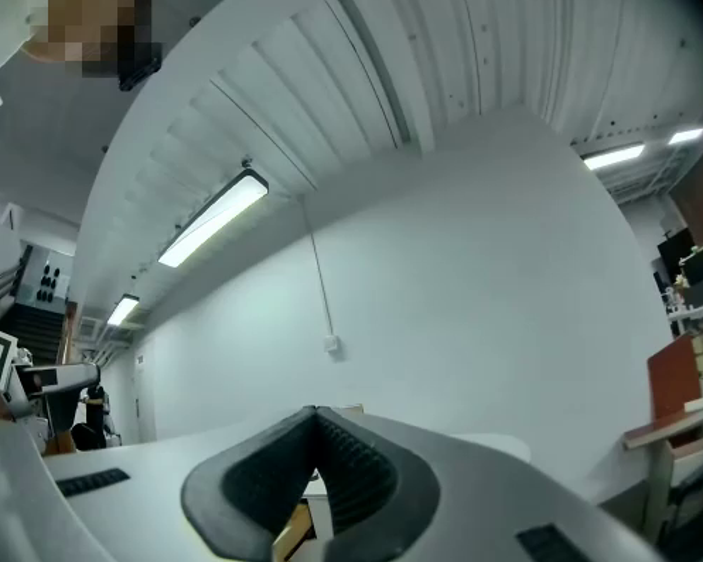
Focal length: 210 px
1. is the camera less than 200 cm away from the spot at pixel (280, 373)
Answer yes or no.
Yes
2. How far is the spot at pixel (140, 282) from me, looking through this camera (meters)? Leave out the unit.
1.992
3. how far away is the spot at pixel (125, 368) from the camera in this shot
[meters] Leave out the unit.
2.685
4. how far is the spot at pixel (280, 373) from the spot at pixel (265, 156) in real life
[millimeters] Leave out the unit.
1520
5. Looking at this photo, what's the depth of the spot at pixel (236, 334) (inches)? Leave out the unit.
63.3
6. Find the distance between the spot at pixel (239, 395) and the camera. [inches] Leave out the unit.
55.3
